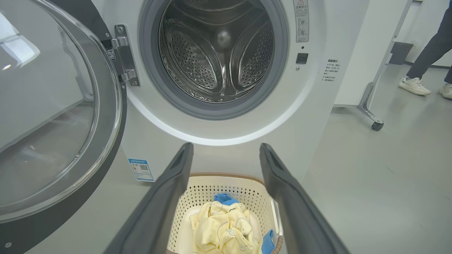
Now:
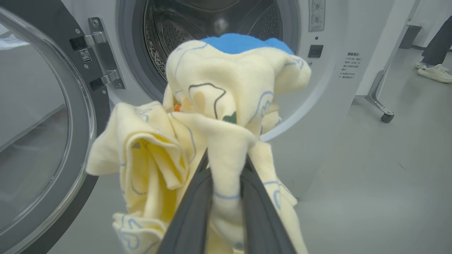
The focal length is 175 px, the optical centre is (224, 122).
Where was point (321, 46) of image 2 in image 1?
[306, 54]
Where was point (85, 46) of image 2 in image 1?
[111, 47]
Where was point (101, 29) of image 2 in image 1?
[125, 35]
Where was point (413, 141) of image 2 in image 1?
[401, 148]
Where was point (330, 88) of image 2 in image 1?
[315, 89]
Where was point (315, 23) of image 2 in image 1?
[301, 35]
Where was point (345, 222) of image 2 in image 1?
[334, 217]
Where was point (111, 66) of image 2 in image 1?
[129, 66]
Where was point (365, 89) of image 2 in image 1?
[356, 99]
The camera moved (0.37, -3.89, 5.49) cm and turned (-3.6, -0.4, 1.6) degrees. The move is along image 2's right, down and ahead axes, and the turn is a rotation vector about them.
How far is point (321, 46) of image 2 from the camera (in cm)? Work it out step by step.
In image 1: (306, 54)
Lens distortion: small
Corrected for the turn = (306, 54) rotated by (3.6, 0.4, -1.6) degrees = (308, 38)
Parallax in x = 308 - 321 = -13 px
Pixels from centre = 308 - 224 = 84 px
Depth = (focal length · move right - pixels from centre · move ahead) / parallax = (175 · 0.37 - 84 · 5.49) / (-13) = (64.75 - 461.16) / (-13) = -396.41 / (-13) = 30.5 cm
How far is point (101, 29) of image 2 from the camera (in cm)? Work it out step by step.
In image 1: (125, 35)
Lens distortion: small
Corrected for the turn = (125, 35) rotated by (3.6, 0.4, -1.6) degrees = (121, 24)
Parallax in x = 121 - 101 = 20 px
Pixels from centre = 121 - 224 = -103 px
Depth = (focal length · move right - pixels from centre · move ahead) / parallax = (175 · 0.37 - (-103) · 5.49) / 20 = (64.75 - (-565.47)) / 20 = 630.22 / 20 = 31.5 cm
